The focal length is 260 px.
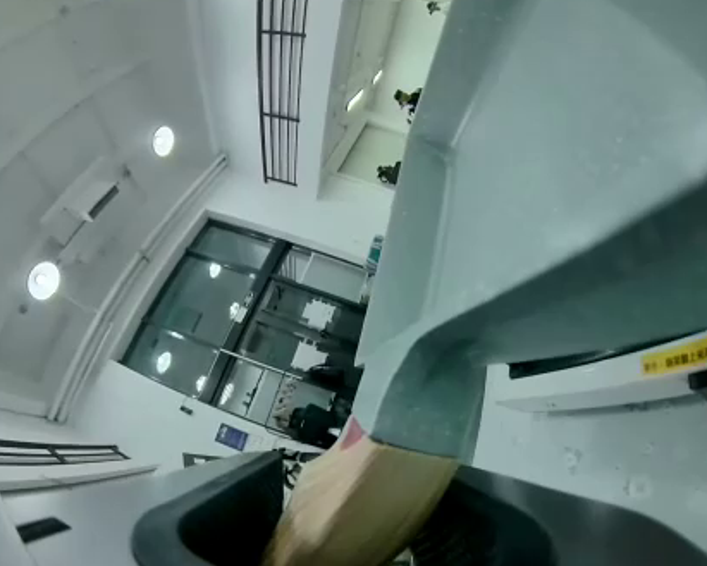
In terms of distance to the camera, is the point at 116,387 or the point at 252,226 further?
the point at 252,226

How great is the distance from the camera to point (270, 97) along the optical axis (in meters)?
4.304

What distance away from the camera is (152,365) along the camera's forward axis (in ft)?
12.999

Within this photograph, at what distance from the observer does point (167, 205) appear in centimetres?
491.3

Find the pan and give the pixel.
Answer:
(623, 135)

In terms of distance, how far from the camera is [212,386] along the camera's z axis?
3.980m

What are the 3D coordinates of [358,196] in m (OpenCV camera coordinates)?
(0.130, -2.132, 6.435)

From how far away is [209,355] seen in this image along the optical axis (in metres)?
4.317

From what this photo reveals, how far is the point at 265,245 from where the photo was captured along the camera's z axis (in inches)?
229.47

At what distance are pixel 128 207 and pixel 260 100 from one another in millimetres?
3230

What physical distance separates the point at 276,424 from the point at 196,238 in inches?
176.93

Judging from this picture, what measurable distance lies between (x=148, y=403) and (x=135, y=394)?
0.322m

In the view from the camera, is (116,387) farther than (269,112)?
No

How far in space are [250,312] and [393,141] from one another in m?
6.251

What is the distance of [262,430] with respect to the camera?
355.4 centimetres

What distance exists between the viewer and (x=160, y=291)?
4.707 metres

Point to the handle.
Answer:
(332, 547)

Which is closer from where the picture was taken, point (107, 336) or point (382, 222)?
point (107, 336)

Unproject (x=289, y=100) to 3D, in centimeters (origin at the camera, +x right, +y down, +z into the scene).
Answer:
(-110.8, -333.3, 430.6)
